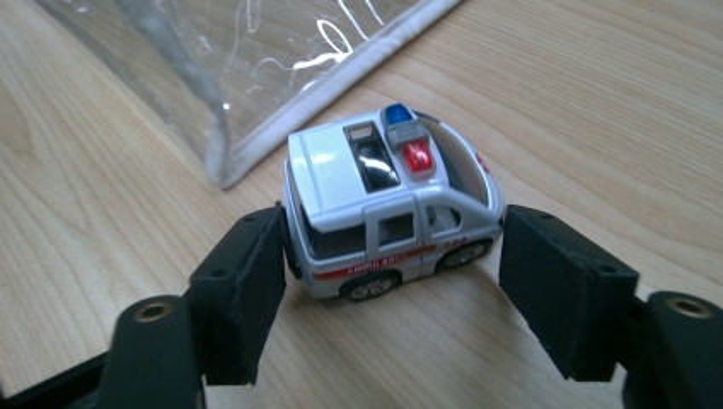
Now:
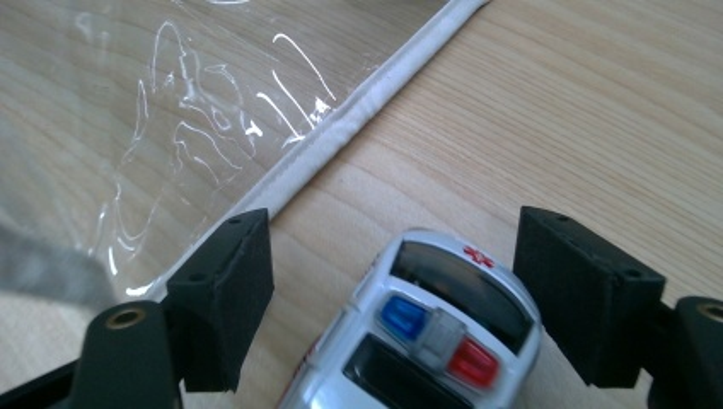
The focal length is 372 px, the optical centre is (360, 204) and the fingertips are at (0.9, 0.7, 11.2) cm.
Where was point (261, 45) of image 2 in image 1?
out of view
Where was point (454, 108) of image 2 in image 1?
[479, 36]
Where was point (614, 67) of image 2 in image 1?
[624, 6]
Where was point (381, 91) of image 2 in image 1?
[418, 20]
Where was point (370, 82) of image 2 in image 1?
[412, 13]
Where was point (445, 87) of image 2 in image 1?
[472, 22]
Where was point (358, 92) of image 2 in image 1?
[401, 19]
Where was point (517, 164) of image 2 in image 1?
[530, 73]
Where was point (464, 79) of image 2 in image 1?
[489, 16]
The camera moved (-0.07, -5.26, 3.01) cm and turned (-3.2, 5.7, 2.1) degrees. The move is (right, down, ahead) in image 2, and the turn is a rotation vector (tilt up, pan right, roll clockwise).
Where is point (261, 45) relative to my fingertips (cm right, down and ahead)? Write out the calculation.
Match in image 1: out of view, so can't triangulate
Estimated depth ≈ 15.4 cm
Right of the camera = (x − centre x) × depth ÷ focal length = (261 − 360) × 15.4 ÷ 372 = -4.1 cm
Down from the camera = (y − centre y) × depth ÷ focal length = (45 − 204) × 15.4 ÷ 372 = -6.6 cm
From the fingertips = (right, down, depth) − fingertips = (-4.1, -6.6, 15.4) − (0.9, 0.7, 11.2) = (-5.0, -7.3, 4.2) cm
Would closing now pinch that exact spot? no
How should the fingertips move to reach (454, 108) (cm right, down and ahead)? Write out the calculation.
Match in image 1: (479, 36)
Lens distortion: small
With the camera's turn undone = (479, 36) rotated by (3.2, -5.7, -2.1) degrees = (435, 11)
Disparity in y = 11 − 108 = -97 px
Pixels from centre = 11 − 204 = -193 px
Depth = (focal length × move down − pixels from centre × move ahead) ÷ disparity = (372 × (-5.26) − (-193) × 3.01) ÷ (-97) = (-1956.72 − (-580.93)) ÷ (-97) = -1375.79 ÷ (-97) = 14.2 cm
Right of the camera = (x − centre x) × depth ÷ focal length = (454 − 360) × 14.2 ÷ 372 = 3.6 cm
Down from the camera = (y − centre y) × depth ÷ focal length = (108 − 204) × 14.2 ÷ 372 = -3.7 cm
From the fingertips = (right, down, depth) − fingertips = (3.6, -3.7, 14.2) − (0.9, 0.7, 11.2) = (2.7, -4.4, 3.0) cm
Would closing now pinch that exact spot? no
